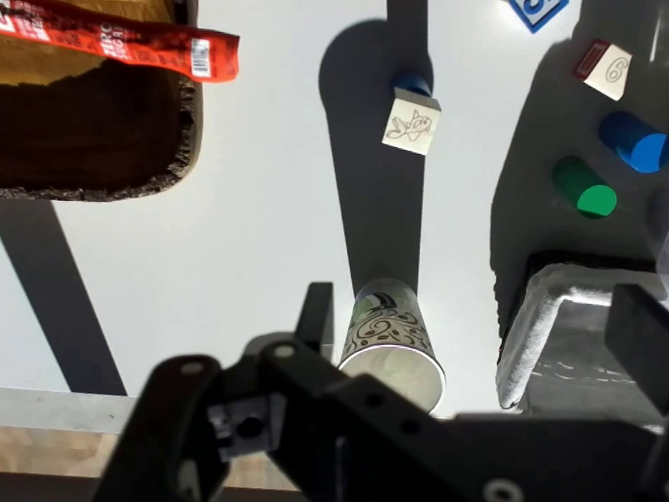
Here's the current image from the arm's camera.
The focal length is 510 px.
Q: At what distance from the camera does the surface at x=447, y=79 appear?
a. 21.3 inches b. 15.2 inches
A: b
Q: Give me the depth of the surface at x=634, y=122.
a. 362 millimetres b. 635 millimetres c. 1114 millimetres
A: a
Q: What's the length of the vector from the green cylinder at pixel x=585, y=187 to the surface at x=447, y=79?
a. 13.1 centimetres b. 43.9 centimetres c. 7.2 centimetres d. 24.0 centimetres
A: a
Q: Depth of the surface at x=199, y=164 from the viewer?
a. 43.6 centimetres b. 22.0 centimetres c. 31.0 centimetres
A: a
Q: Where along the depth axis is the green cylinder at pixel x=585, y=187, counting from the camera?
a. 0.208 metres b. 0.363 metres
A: b
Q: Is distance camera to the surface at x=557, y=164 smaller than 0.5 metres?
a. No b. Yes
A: b
